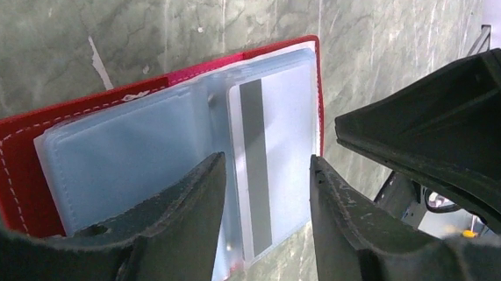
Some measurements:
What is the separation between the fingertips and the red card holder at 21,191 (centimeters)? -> 8.0 cm
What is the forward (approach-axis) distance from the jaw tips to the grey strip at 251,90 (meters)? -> 0.028 m
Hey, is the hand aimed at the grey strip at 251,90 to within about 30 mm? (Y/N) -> Y
